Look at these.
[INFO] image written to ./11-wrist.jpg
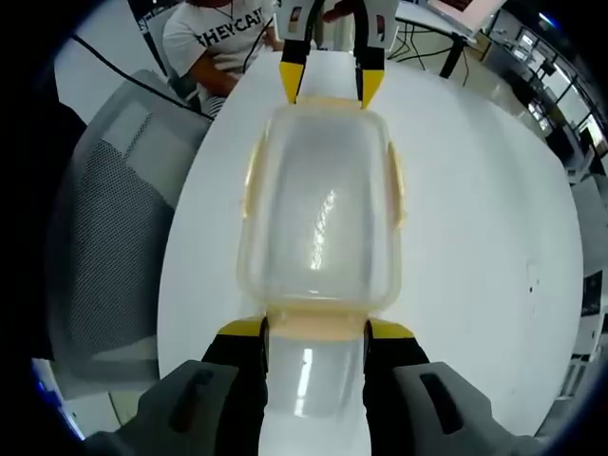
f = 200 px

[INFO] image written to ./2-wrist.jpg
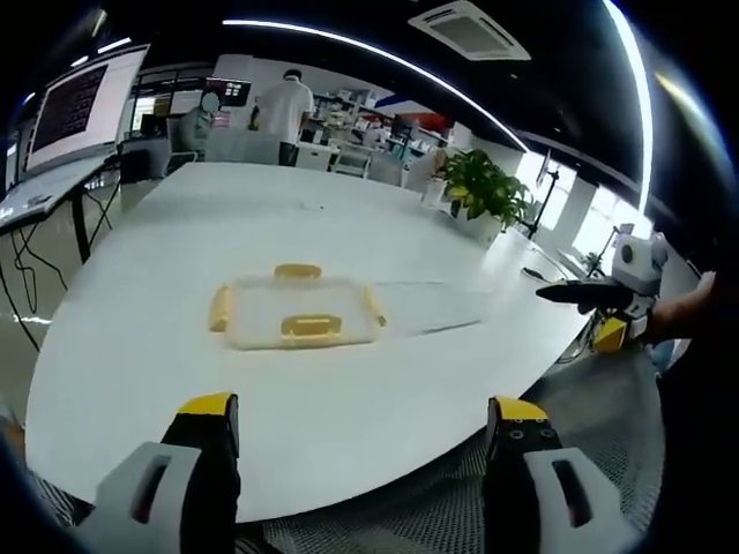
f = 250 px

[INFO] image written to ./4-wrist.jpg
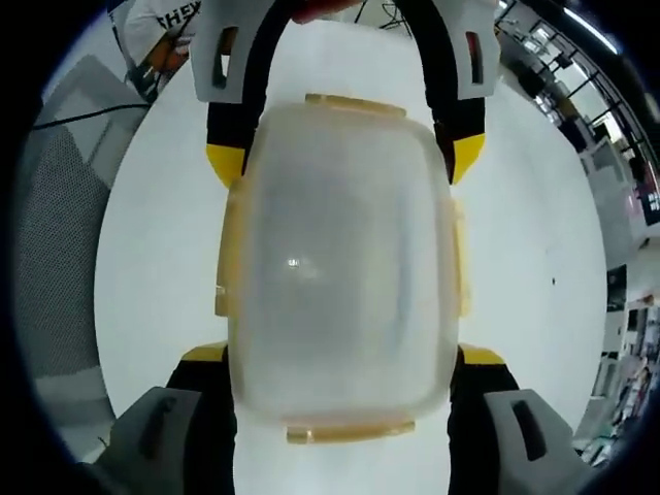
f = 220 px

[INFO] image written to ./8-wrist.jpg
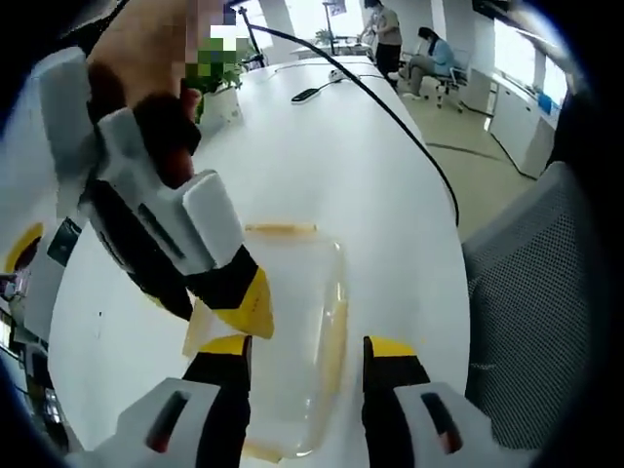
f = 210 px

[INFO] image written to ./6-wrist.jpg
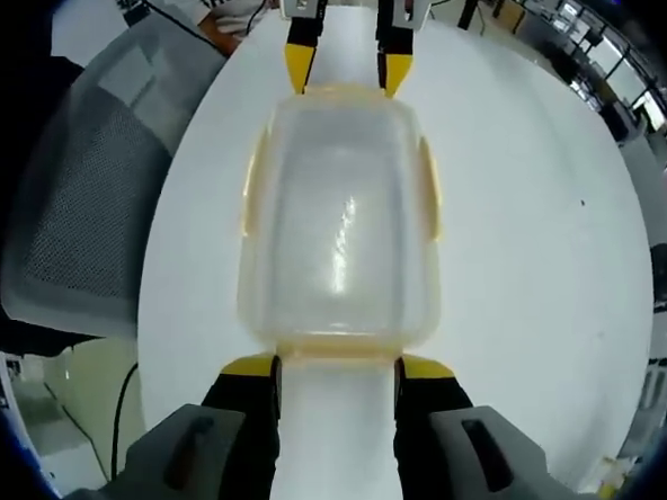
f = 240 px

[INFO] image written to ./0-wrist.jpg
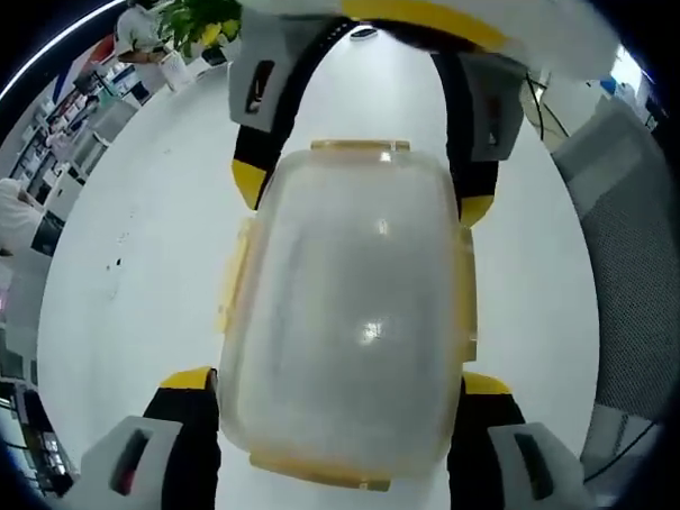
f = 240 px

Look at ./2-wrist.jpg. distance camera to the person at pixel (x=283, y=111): 198.0 cm
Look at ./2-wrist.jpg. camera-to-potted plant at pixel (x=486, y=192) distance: 74.9 cm
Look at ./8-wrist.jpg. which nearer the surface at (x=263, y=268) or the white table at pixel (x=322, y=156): the surface at (x=263, y=268)
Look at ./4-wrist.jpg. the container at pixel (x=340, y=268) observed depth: 15.8 cm
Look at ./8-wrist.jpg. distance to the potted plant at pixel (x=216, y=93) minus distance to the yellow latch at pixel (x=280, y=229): 14.6 cm
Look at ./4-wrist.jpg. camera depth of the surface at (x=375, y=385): 14.1 cm
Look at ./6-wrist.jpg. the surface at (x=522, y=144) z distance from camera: 23.7 cm
